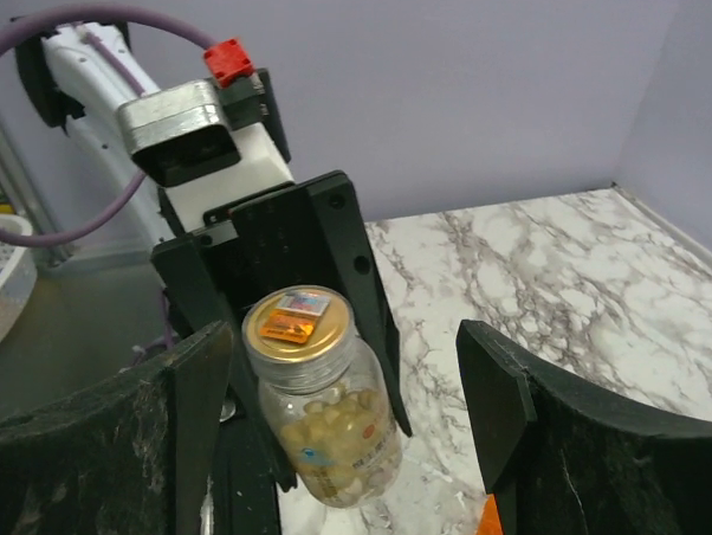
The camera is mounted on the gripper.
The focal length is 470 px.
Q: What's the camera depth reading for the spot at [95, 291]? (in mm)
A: 684 mm
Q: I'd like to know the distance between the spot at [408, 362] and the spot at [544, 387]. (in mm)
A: 505 mm
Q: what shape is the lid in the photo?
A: The lid is round and flat like a disc.
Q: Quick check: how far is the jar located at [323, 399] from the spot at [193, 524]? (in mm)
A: 63 mm
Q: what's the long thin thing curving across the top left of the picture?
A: a purple cable
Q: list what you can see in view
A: I can see a robot arm with a black gripper, a glass jar with a gold lid, a purple cable, a marble-patterned surface, and black gripper fingers at the sides.
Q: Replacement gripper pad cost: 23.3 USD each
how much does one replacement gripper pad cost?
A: One replacement gripper pad costs 23.3 USD.
